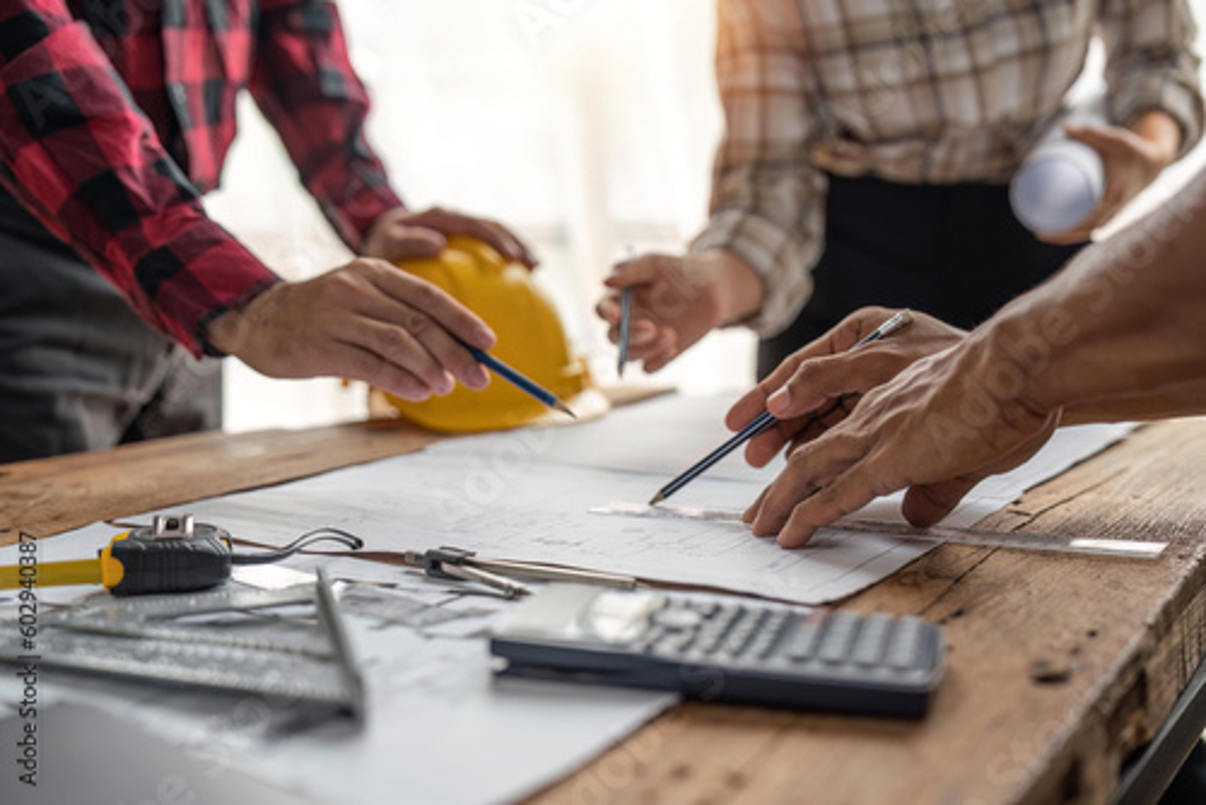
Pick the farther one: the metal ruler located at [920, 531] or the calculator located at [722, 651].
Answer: the metal ruler
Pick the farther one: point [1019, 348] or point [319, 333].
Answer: point [319, 333]
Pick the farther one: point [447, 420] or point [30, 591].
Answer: point [447, 420]
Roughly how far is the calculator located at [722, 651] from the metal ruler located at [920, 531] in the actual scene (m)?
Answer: 0.214m
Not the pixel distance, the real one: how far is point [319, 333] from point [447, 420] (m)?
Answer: 0.247m
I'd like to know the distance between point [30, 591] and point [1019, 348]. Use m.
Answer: 0.443m
